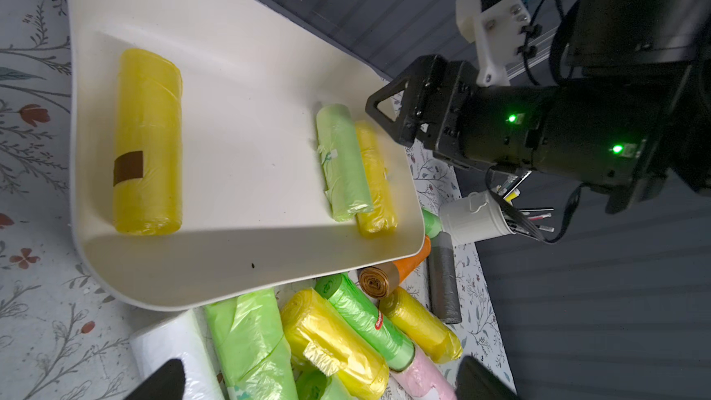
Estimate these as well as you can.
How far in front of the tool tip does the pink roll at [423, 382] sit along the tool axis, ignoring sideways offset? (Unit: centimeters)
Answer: 15.1 cm
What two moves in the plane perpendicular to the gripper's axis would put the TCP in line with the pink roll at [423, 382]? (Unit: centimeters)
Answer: Right by 12.9 cm, down by 23.3 cm
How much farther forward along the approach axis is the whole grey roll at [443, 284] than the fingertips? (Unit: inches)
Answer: 11.8 in
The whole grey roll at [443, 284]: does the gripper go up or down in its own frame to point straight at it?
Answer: Down
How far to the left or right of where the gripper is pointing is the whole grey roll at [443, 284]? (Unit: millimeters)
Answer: Right by 209 mm
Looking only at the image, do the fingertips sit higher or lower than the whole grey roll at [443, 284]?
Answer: Lower
